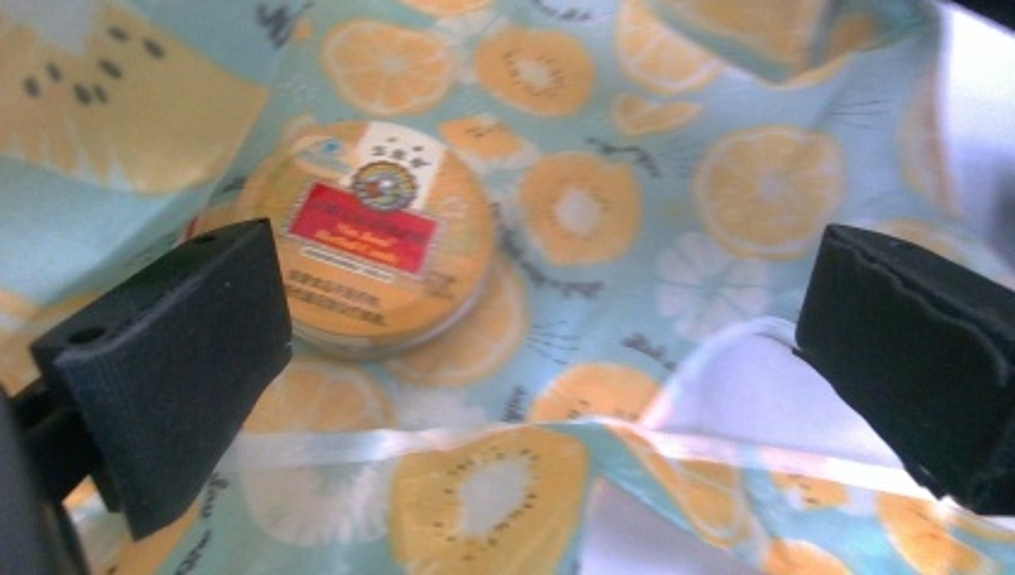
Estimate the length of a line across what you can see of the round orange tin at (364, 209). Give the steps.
Real span ≈ 7.0 cm
Endpoints: (325, 127), (426, 338)
Span in the image = √((426 - 325)² + (338 - 127)²) = 234 px
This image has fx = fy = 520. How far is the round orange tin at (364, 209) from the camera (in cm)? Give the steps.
Depth = focal length × real span / span in the image = 520 × 7.0 / 234 = 15.6 cm
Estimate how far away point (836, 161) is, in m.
0.187
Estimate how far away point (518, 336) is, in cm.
15.8
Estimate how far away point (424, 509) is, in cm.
13.0
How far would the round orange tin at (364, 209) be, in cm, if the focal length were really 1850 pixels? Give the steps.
Depth = focal length × real span / span in the image = 1850 × 7.0 / 234 = 55.3 cm
